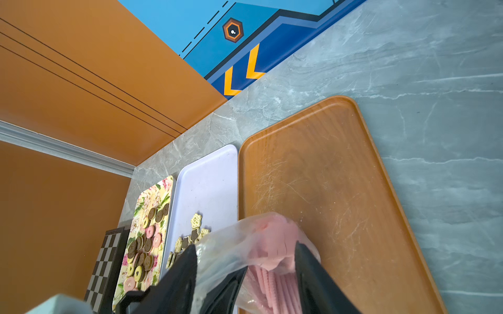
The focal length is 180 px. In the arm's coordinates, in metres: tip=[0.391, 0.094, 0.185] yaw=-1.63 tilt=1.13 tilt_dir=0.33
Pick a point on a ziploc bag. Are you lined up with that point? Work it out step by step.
Ziploc bag: pixel (252, 249)
Spot straight below the gripper: (336, 260)
Error right in the image: about -0.030 m
Error up in the image: about 0.005 m
Image right, in the arm's axes = (cos(yaw), sin(yaw)) = (cos(-1.63), sin(-1.63)) = (-0.059, -0.998)
Image up, in the arm's axes = (-sin(yaw), cos(yaw)) = (0.998, -0.059)
Move = error right * image right + error up * image up = -0.030 * (-0.059, -0.998) + 0.005 * (0.998, -0.059) = (0.007, 0.030) m
Goal = tip + move = (0.391, 0.094) + (0.007, 0.030) = (0.398, 0.124) m
Length of the move = sqrt(0.007^2 + 0.030^2) = 0.031 m
Lined up (within 0.02 m)? 0.031 >= 0.02, so no
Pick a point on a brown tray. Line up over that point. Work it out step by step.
Brown tray: pixel (313, 174)
Spot straight below the gripper: (336, 260)
Error right in the image: about -0.007 m
Error up in the image: about 0.104 m
Image right, in the arm's axes = (cos(yaw), sin(yaw)) = (cos(-1.63), sin(-1.63)) = (-0.059, -0.998)
Image up, in the arm's axes = (-sin(yaw), cos(yaw)) = (0.998, -0.059)
Move = error right * image right + error up * image up = -0.007 * (-0.059, -0.998) + 0.104 * (0.998, -0.059) = (0.104, 0.001) m
Goal = tip + move = (0.391, 0.094) + (0.104, 0.001) = (0.495, 0.095) m
Length of the move = sqrt(0.104^2 + 0.001^2) = 0.104 m
Lined up before moving (within 0.02 m)? 0.104 >= 0.02, so no
